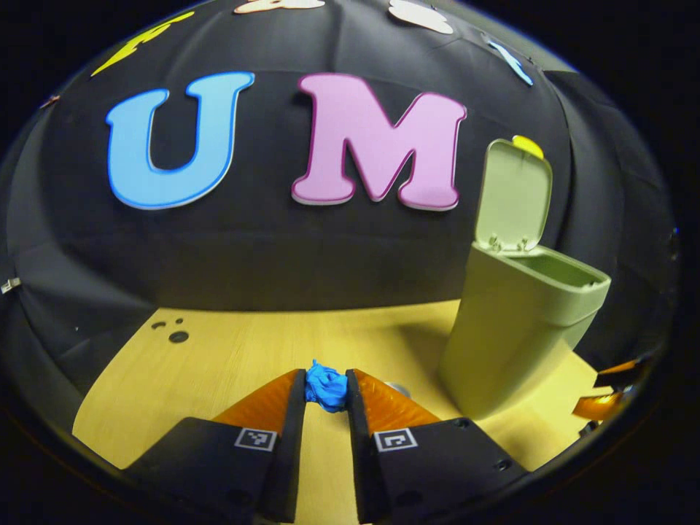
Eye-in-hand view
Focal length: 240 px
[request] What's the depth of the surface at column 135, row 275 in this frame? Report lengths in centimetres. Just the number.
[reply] 37.0
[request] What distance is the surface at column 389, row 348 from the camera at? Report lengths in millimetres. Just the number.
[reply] 472
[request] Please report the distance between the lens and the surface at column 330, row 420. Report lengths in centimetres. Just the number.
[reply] 28.0
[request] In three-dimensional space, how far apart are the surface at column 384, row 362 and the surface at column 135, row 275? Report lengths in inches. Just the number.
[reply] 23.6
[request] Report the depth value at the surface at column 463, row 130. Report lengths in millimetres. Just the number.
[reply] 410
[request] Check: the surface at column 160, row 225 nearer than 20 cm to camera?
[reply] no
